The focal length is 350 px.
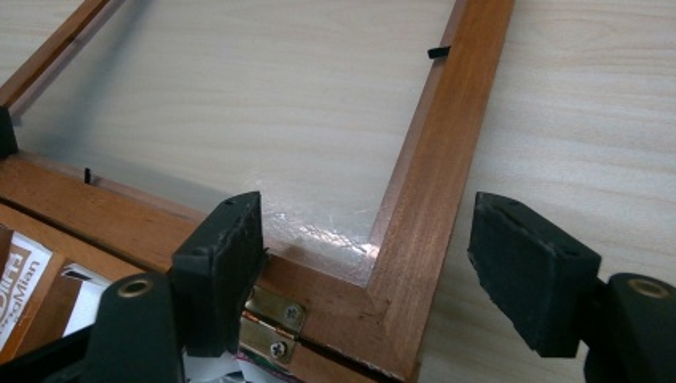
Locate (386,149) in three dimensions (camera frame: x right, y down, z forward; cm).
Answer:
(2.2, -1.9, 15.7)

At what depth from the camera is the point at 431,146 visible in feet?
0.36

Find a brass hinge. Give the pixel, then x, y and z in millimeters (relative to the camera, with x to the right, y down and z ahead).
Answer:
(275, 323), at (-17, 37, 96)

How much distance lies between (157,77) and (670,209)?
264mm

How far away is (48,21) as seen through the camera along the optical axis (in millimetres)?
282

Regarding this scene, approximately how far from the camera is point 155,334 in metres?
0.05

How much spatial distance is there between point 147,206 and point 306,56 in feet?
0.37

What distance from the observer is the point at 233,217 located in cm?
8.1

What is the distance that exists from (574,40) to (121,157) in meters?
0.24

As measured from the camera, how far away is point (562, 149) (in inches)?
5.32

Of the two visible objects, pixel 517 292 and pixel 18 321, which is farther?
pixel 18 321

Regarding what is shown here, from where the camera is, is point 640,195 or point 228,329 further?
point 640,195

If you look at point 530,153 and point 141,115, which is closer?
point 530,153

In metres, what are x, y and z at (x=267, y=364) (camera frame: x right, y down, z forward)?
(-0.019, 0.048, 0.095)

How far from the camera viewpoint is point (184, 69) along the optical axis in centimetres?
21.4

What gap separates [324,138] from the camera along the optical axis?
0.17m

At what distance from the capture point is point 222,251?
6.8 centimetres

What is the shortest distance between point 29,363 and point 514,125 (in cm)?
16.1
